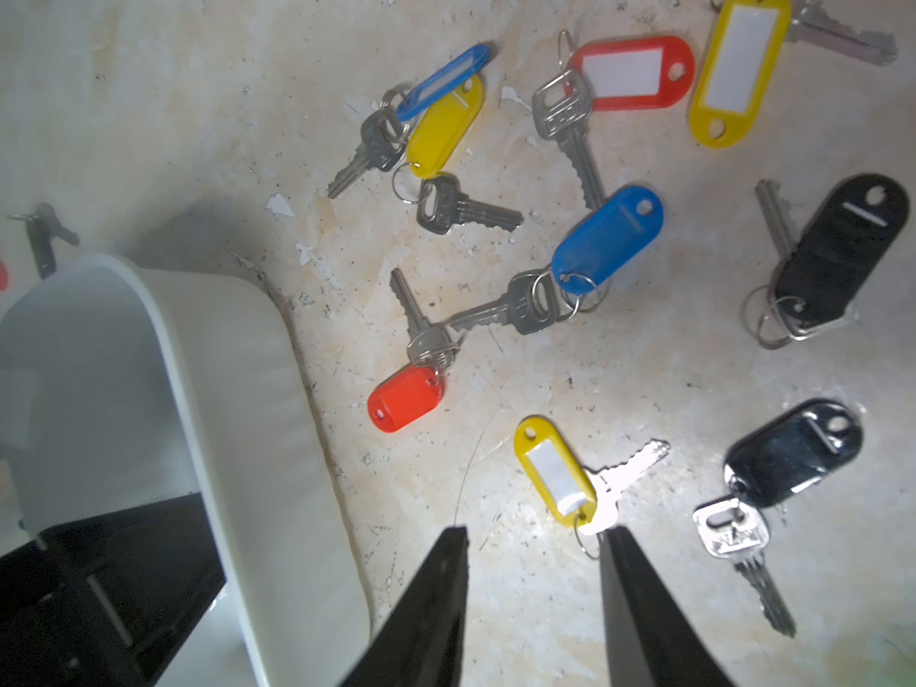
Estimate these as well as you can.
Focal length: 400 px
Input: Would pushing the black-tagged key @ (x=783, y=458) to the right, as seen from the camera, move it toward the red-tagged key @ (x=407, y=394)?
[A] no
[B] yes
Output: A
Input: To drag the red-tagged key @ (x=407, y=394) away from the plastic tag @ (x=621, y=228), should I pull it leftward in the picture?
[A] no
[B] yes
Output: B
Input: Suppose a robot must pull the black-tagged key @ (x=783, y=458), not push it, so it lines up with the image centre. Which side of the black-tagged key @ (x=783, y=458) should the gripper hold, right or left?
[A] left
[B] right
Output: A
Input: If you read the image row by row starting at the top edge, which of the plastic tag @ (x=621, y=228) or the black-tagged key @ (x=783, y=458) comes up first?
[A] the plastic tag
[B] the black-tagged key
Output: A
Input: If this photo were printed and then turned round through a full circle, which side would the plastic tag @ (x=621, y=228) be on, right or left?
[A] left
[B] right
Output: B
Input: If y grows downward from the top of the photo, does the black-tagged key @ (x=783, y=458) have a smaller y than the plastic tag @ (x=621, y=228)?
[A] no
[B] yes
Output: A
